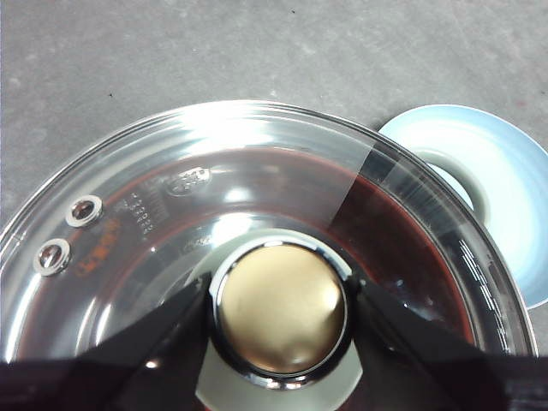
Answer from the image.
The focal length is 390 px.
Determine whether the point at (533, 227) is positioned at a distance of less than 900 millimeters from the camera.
Yes.

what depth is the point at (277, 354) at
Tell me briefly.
I'd say 110 millimeters.

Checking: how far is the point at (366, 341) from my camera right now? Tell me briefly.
The point at (366, 341) sits about 115 millimeters away.

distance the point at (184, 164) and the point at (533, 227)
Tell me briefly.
Somewhere around 326 millimeters.

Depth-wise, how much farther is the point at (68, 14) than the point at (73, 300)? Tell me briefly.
It's 220 millimeters deeper.

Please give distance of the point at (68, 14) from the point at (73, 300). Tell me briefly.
About 352 millimeters, straight-line.

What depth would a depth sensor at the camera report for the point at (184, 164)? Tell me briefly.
Depth: 208 millimeters.

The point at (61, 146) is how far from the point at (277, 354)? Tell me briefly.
317 millimeters or so.

